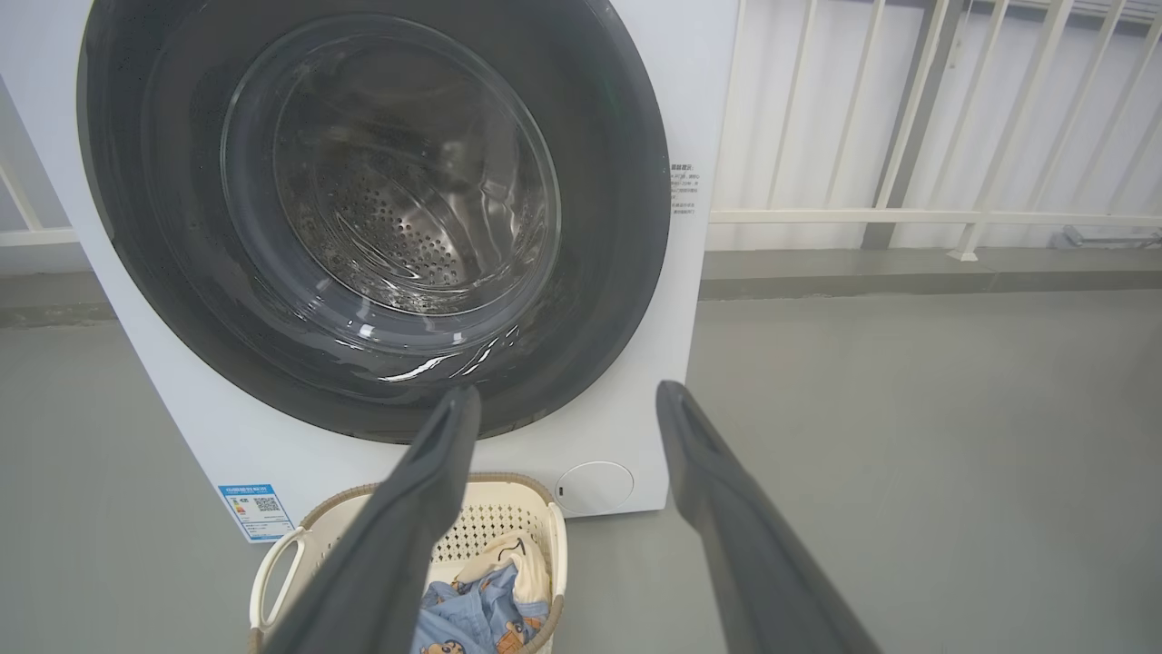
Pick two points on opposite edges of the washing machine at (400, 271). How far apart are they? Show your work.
Real size: about 55.5 cm
Edges: (95, 271), (699, 271)
Apparent size = 699 - 95 = 604 px
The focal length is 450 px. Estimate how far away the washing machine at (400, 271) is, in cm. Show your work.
Depth = focal length * real size / apparent size = 450 * 55.5 / 604 = 41.3 cm
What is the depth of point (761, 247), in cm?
146.9
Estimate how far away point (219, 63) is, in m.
0.318
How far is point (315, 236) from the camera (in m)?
0.437
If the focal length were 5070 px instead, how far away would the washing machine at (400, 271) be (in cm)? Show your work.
Depth = focal length * real size / apparent size = 5070 * 55.5 / 604 = 465.9 cm
